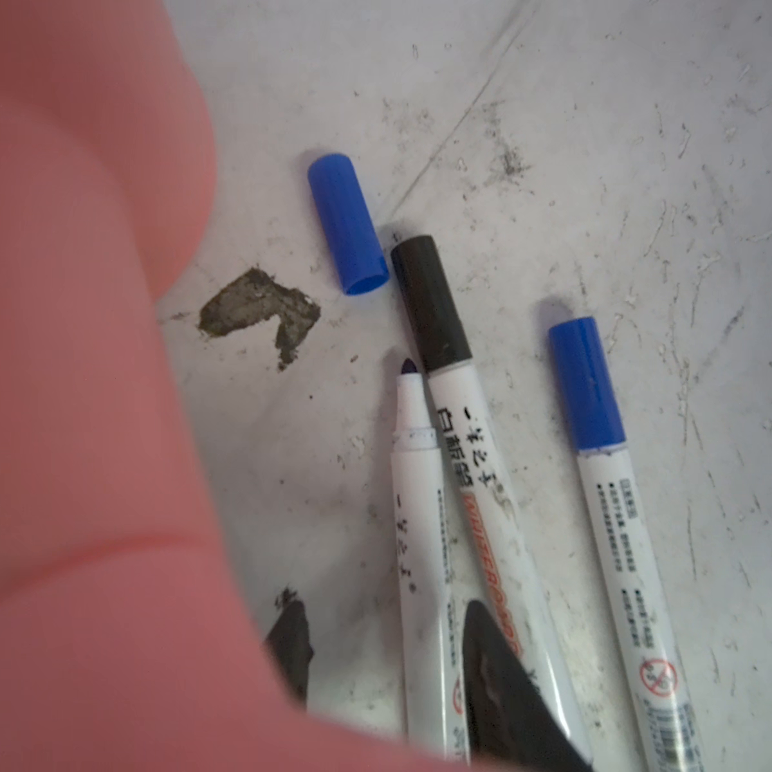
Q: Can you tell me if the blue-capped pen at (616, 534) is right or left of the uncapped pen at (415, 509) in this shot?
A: right
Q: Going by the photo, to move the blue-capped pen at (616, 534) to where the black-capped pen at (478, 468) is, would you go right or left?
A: left
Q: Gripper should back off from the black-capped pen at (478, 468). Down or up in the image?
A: down
